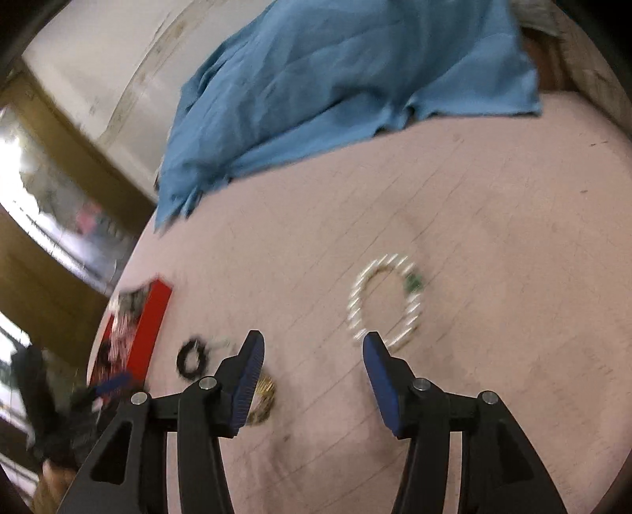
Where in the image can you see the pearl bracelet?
[384,303]

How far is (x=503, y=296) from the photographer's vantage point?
0.125 meters

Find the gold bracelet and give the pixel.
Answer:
(261, 401)

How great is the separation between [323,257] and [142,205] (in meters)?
1.345

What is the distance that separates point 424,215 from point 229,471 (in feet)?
0.926

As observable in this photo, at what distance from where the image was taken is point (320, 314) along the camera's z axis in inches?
7.85

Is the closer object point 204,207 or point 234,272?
point 234,272

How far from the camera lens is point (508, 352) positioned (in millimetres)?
105

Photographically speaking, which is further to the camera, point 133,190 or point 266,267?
point 133,190

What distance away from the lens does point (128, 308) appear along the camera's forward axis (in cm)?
32.2

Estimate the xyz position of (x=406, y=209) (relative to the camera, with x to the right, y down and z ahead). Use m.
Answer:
(0.089, -0.059, 0.211)

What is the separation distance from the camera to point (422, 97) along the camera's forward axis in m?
0.288

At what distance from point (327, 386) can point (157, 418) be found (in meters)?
0.124

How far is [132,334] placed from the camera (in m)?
0.288

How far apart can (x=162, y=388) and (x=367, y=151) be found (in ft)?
1.394

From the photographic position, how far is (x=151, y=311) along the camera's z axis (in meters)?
0.324

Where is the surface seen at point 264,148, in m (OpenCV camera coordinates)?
(-0.097, -0.254, 0.445)

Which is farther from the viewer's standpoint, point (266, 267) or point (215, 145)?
point (215, 145)

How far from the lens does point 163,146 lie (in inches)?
35.77
